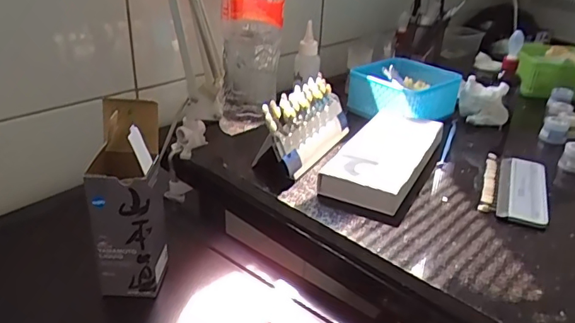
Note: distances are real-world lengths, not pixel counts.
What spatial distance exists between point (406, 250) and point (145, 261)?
0.814ft

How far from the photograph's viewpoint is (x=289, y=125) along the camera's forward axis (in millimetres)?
572

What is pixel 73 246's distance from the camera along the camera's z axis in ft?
1.885

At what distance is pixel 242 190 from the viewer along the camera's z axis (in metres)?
0.570

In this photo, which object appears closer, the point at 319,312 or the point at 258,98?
the point at 319,312

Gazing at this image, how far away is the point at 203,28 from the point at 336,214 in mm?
260

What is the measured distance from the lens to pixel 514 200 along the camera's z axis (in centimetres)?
52.8

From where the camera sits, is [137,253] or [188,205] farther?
[188,205]

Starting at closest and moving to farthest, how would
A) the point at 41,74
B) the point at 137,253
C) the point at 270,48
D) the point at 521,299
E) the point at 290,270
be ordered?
1. the point at 521,299
2. the point at 137,253
3. the point at 290,270
4. the point at 270,48
5. the point at 41,74

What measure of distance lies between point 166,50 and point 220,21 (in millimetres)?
157

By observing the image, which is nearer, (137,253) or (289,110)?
(137,253)

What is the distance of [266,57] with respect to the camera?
0.672 metres

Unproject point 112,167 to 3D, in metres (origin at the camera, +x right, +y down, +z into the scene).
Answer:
(-0.171, 0.006, 0.477)

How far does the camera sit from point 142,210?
0.442 meters

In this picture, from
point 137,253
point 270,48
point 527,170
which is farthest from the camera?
point 270,48

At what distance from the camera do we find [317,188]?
1.771ft

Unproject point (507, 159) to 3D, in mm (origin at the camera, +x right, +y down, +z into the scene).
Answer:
(275, -2, 611)

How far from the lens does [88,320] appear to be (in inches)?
22.18

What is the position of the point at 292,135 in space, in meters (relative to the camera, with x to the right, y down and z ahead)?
(0.006, -0.031, 0.571)

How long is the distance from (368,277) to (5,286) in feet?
1.336

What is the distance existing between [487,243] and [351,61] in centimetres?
47.0

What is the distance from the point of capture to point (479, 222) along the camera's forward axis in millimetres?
502

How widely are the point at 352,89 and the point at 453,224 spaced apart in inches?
12.00
